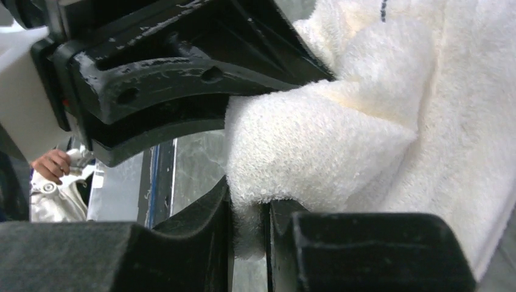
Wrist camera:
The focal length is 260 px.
Distance from the fingertips to the towel at (x=386, y=140): 7.3 centimetres.
